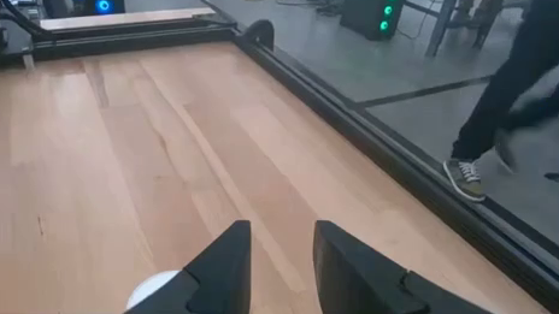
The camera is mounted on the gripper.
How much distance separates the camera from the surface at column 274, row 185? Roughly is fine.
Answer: 362 mm
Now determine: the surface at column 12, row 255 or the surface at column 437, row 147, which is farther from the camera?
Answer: the surface at column 437, row 147
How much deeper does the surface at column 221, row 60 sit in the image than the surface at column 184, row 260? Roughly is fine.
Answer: 306 mm
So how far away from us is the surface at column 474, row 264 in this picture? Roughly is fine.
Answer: 312 mm
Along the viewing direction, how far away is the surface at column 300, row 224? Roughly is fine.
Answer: 325 mm
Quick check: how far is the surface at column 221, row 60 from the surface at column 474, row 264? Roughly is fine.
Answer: 429 mm
